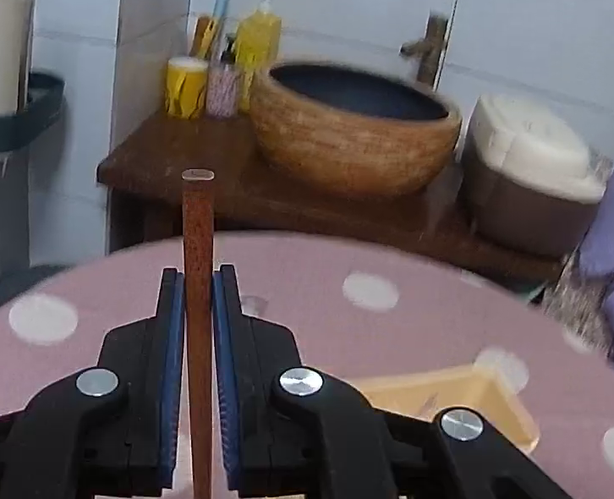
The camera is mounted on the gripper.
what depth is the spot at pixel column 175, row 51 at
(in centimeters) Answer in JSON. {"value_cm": 102.1}
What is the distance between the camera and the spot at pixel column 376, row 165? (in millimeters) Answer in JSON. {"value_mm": 778}
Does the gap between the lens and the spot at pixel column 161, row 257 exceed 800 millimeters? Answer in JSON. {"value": false}
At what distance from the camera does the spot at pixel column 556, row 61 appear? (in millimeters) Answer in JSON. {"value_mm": 1074}
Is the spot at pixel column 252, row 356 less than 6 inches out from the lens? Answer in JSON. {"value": true}
